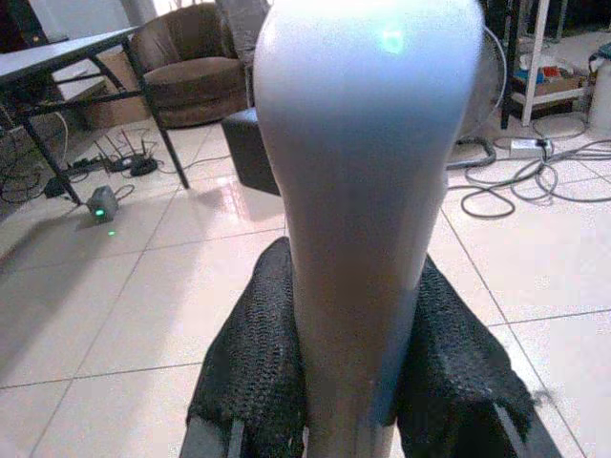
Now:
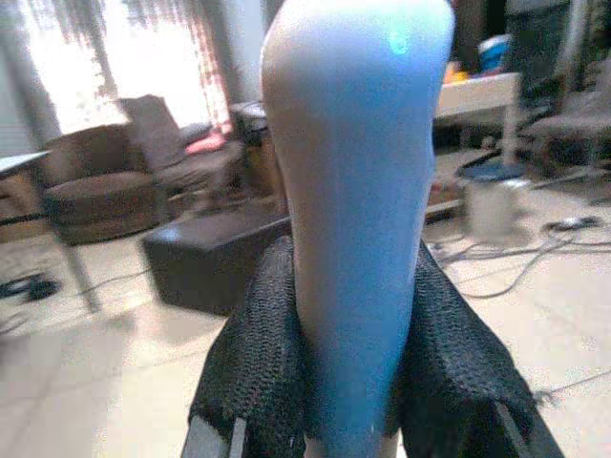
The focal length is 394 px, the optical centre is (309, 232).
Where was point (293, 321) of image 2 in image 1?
on the gripper
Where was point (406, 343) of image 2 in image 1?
on the gripper
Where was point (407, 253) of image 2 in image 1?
moved
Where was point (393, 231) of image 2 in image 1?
moved
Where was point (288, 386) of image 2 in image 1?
on the gripper
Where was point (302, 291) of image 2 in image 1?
on the gripper
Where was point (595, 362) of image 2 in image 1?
out of view
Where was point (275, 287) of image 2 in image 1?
on the gripper
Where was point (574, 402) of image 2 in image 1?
out of view
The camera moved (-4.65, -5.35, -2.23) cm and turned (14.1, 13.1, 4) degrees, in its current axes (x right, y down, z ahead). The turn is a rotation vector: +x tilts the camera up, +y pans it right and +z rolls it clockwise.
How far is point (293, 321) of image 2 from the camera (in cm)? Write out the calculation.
Match in image 1: it moves with the camera, so can't triangulate
Depth ~ 6.6 cm
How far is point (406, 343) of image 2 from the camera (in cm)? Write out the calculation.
Match in image 1: it moves with the camera, so can't triangulate
Depth ~ 6.4 cm
